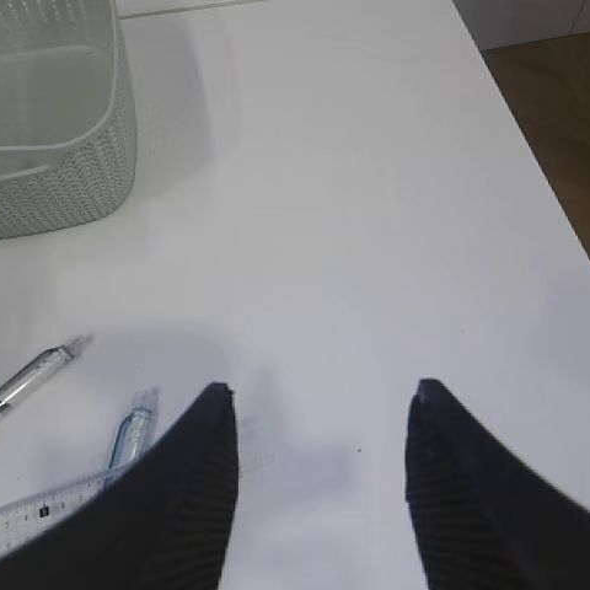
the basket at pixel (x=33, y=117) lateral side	left
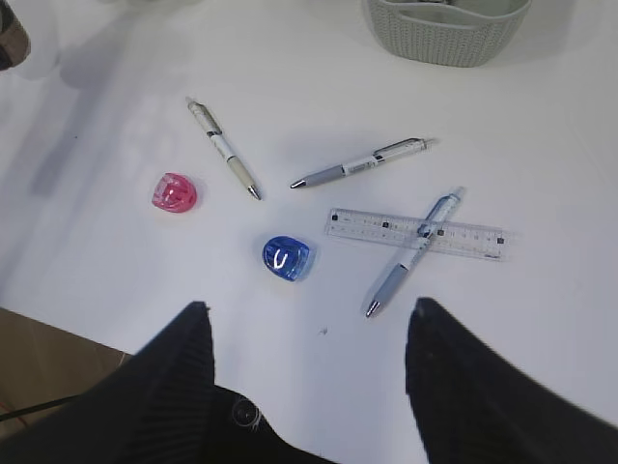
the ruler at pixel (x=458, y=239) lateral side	right
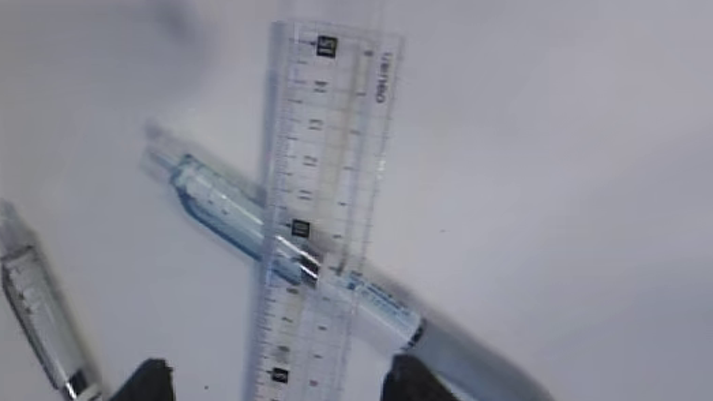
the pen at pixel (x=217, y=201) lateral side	left
